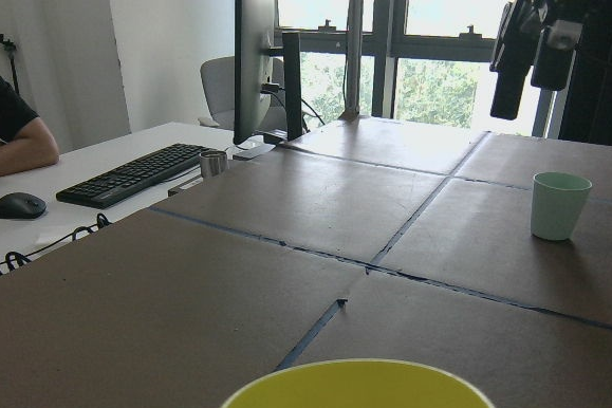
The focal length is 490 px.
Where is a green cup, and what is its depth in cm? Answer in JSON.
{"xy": [559, 192], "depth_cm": 66.2}
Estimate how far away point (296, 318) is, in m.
0.54
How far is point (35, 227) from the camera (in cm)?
93.7
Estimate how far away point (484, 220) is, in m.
0.77
